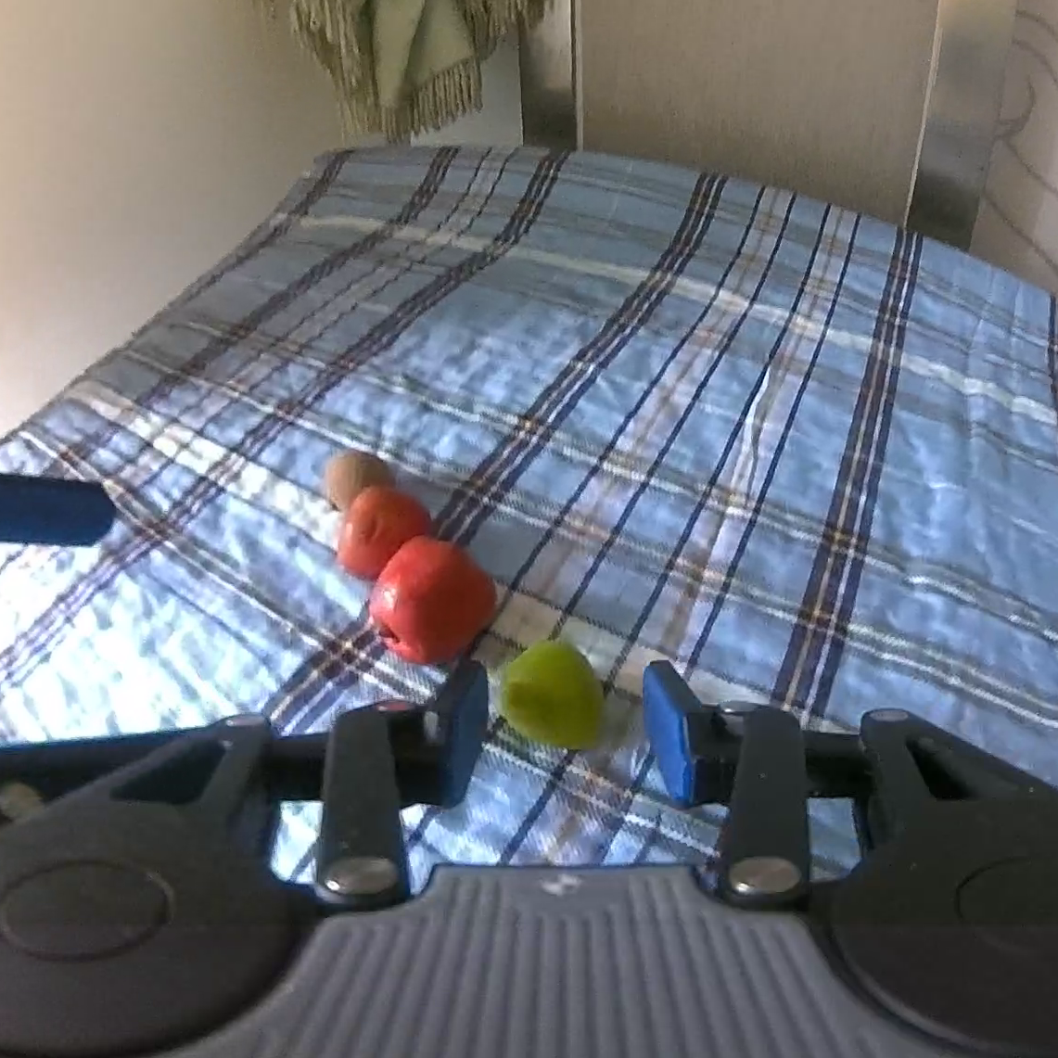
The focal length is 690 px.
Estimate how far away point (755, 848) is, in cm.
6.1
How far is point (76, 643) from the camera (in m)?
0.188
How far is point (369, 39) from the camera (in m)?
0.418
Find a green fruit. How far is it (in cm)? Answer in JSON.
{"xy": [551, 690], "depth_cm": 16.4}
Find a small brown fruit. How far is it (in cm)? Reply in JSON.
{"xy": [350, 472], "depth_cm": 22.8}
